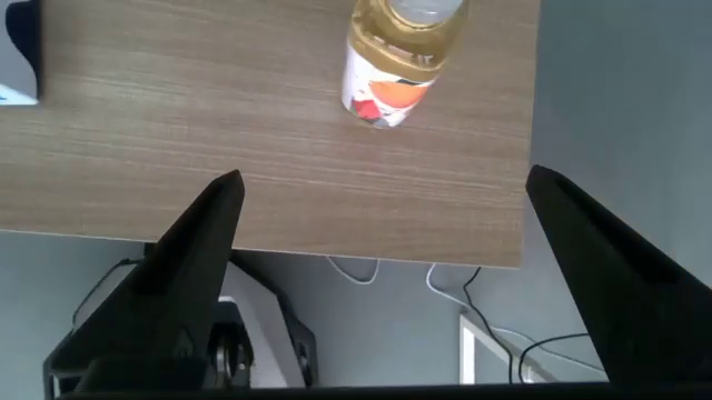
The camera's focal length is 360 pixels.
| the surface at (162, 302) vs the surface at (696, 240) closest | surface at (162, 302) |
| the surface at (708, 255) vs the surface at (283, 232) closest | surface at (283, 232) |
| the surface at (330, 373) vs the surface at (159, 272) closest | surface at (159, 272) |
| 3D dist the surface at (330, 373) to the surface at (283, 232) (cm) | 83 |
